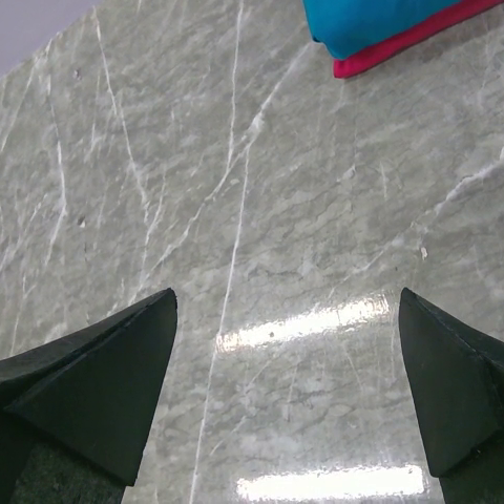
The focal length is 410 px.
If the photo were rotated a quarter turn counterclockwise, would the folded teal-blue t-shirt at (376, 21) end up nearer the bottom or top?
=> top
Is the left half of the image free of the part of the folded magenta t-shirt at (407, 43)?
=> yes
